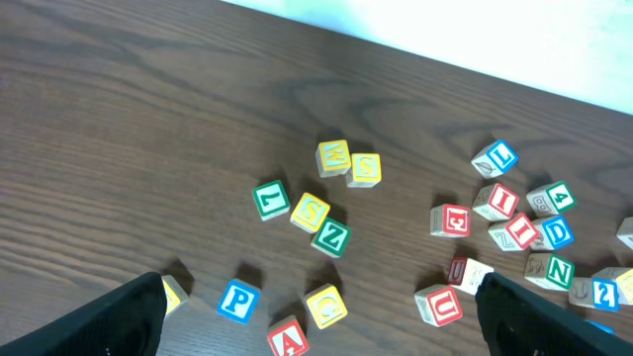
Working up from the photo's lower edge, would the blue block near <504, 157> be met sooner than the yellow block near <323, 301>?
no
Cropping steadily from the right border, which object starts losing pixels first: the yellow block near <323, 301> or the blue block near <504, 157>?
the blue block
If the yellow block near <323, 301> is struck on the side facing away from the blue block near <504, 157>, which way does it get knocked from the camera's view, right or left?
right
